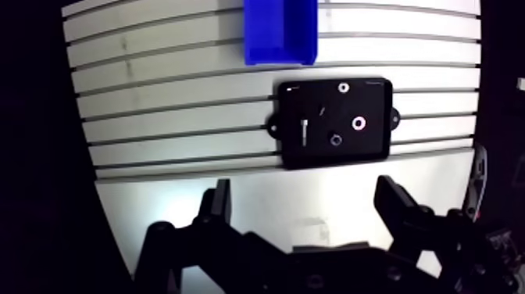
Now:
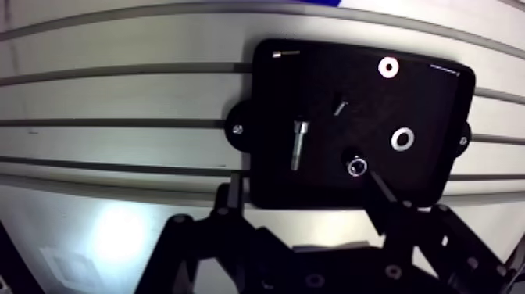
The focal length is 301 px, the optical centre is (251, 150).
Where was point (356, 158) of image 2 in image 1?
[334, 135]
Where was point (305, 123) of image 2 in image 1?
[306, 120]
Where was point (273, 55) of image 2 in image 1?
[287, 89]
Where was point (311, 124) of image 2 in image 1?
[309, 120]
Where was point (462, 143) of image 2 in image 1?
[395, 120]
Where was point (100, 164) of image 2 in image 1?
[193, 158]
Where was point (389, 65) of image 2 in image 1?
[343, 86]
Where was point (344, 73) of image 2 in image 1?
[321, 93]
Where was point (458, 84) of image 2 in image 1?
[384, 89]
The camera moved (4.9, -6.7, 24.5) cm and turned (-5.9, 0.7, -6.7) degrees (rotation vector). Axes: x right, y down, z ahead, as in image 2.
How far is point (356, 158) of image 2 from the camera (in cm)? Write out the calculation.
Match in image 1: (334, 135)
Lens distortion: too large to triangulate
Depth ≈ 25.3 cm
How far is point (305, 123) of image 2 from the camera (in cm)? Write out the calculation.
Match in image 1: (306, 120)
Lens distortion: small
Without the rotation = (306, 120) rotated by (5.9, -0.7, 6.7) degrees = (308, 95)
Shift in y = 95 - 123 = -28 px
Pixels from centre = 95 - 150 = -55 px
Depth = (focal length * move down - pixels from centre * move ahead) / shift = (301 * (-6.7) - (-55) * 24.5) / (-28) = (-2016.7 - (-1347.5)) / (-28) = -669.2 / (-28) = 23.9 cm
